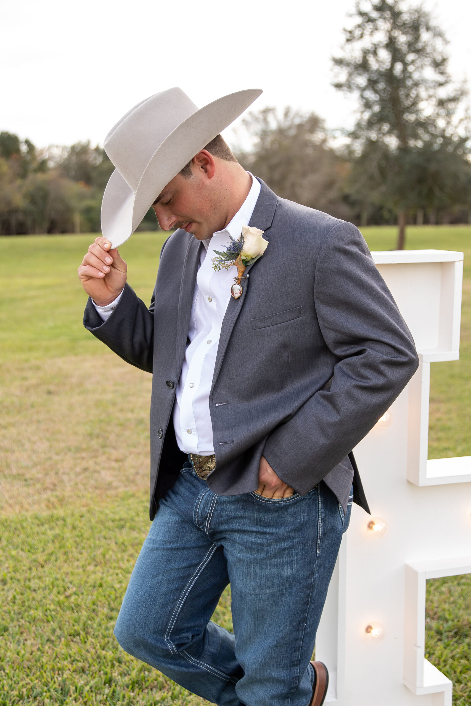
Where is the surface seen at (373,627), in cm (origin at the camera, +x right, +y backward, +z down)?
(53, -226, 104)

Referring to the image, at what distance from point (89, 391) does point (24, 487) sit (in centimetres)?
258

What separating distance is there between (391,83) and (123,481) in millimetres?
20695

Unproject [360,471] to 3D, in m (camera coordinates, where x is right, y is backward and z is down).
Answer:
(0.46, -2.19, 0.44)

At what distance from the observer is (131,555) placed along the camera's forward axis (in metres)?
3.59

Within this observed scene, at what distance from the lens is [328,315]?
1.57 m

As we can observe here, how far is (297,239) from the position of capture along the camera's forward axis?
5.41 ft

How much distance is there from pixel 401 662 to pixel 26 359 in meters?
7.38

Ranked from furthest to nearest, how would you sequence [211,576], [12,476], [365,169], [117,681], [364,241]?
[365,169]
[12,476]
[117,681]
[211,576]
[364,241]

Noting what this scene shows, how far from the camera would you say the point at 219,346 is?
1.70 metres

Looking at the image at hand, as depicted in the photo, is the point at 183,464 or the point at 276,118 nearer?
the point at 183,464

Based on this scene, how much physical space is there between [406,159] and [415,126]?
1304 mm

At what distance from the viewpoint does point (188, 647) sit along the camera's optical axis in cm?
197

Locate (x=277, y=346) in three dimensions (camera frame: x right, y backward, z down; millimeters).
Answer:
(115, -1648, -19)

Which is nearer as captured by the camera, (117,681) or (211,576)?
(211,576)

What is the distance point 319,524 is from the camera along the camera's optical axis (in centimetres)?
176

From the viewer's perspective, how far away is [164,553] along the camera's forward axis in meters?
1.94

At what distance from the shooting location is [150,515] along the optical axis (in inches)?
83.2

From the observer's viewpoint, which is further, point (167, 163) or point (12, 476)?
point (12, 476)

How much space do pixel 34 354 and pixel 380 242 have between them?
23637 mm

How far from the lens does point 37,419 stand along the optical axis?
19.9 ft

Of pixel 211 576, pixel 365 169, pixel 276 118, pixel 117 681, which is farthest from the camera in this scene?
pixel 276 118

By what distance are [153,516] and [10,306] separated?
12.3m
